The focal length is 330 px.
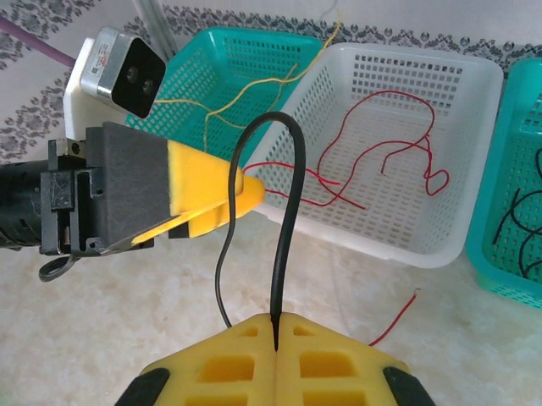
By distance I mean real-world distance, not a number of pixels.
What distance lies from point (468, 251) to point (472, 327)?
116 mm

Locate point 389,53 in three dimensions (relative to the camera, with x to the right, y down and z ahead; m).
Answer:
(0.186, -0.240, 0.519)

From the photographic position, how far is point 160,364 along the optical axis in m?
0.065

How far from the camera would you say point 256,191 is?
226mm

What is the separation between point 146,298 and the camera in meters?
0.470

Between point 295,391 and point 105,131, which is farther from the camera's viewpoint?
point 105,131

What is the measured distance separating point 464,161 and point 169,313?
0.430 meters

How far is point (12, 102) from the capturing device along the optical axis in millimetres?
605

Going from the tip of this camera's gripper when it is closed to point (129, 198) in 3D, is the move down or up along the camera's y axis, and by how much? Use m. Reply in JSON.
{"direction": "up", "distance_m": 0.039}

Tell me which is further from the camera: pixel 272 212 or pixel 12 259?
pixel 12 259

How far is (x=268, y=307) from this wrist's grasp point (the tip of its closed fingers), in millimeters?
353

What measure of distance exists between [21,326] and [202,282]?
10.86 inches

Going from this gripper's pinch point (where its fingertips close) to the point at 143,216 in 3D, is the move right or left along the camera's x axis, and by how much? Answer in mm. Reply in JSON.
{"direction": "left", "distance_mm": 57}

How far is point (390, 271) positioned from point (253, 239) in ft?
0.638

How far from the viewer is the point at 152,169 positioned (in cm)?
14.8

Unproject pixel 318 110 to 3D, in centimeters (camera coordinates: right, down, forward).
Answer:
(7.8, -15.8, 54.8)

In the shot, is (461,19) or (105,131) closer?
(105,131)

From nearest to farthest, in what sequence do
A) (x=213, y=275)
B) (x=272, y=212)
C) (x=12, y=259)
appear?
1. (x=272, y=212)
2. (x=213, y=275)
3. (x=12, y=259)

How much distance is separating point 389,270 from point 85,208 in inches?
14.71

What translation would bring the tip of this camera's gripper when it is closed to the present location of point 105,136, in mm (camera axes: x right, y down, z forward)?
(-76, -67, 57)

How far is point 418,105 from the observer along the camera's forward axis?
1.799ft

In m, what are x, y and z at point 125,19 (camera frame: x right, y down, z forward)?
(-0.325, -0.419, 0.736)

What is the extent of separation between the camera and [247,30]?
62.2 centimetres

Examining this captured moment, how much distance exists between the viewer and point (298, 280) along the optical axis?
44.6cm

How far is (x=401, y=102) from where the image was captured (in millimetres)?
560

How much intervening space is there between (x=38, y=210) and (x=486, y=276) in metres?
0.359

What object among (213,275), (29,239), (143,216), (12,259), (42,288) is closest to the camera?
(143,216)
